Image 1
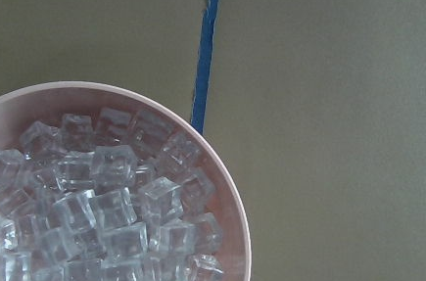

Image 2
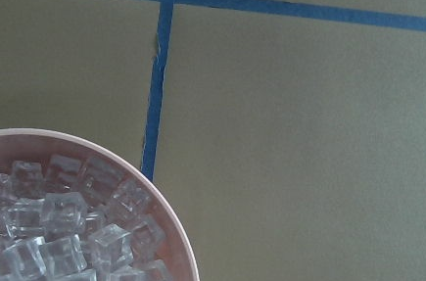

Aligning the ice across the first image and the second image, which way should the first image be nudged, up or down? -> Down.
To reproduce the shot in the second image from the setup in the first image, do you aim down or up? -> Up.
